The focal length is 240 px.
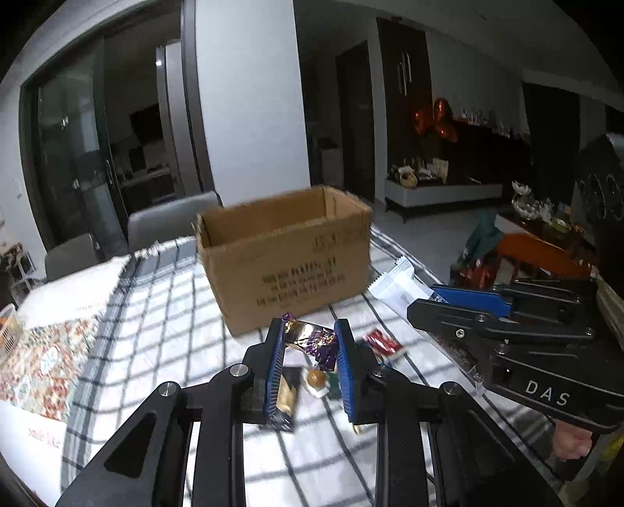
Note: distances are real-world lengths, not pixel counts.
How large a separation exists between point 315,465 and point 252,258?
0.24 m

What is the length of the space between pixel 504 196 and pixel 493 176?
0.41 metres

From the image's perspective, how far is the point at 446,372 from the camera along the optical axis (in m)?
0.25

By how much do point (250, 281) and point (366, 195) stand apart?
10.025 feet

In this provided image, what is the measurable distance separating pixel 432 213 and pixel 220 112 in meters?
2.42

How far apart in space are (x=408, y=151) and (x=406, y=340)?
2.60 m

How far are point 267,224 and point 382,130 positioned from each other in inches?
97.29

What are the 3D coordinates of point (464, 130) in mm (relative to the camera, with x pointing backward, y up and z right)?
(-2161, 1671, 1919)

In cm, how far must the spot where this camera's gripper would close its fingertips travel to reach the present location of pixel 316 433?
16.9

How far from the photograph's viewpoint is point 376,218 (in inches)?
97.78

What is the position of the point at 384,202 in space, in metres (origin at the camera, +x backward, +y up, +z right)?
(-2.669, 0.740, 0.884)

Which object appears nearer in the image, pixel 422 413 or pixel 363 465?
pixel 422 413

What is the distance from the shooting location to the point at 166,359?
304 mm

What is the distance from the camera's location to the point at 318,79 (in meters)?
2.83

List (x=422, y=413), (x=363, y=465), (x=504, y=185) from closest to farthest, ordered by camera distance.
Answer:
(x=422, y=413)
(x=363, y=465)
(x=504, y=185)

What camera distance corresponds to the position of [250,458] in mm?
187

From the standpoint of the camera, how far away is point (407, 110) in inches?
79.86

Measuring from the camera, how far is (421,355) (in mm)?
282

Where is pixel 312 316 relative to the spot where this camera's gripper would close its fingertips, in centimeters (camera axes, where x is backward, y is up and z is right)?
(-23.9, -4.5, 0.5)

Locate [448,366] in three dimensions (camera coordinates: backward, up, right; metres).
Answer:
(-0.258, -0.134, 0.184)

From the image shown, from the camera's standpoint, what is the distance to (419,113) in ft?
6.53

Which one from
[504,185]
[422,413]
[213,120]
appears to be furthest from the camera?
[504,185]

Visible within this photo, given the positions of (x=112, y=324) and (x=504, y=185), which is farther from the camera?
(x=504, y=185)

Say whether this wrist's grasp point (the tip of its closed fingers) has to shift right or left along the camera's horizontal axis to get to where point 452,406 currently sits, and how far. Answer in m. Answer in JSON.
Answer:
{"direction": "right", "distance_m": 0.047}

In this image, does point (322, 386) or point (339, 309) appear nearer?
point (322, 386)

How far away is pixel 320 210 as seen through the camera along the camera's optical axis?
0.45 m

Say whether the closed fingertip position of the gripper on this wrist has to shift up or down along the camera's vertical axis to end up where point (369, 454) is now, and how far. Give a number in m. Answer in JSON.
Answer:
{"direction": "down", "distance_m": 0.160}
